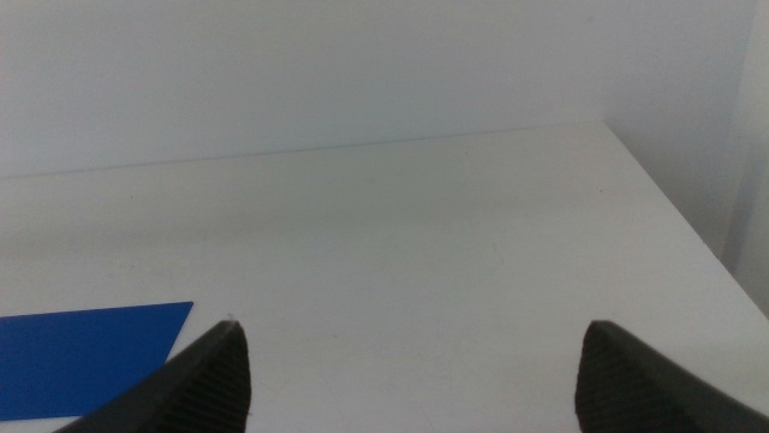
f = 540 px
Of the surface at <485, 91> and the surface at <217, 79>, the surface at <217, 79> is higher.
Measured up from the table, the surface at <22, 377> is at zero millimetres.
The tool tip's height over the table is one hundred fifty-seven millimetres.
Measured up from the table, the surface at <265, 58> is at one hundred twelve millimetres.
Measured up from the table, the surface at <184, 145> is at twenty-two millimetres.
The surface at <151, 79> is one hundred two millimetres above the table.
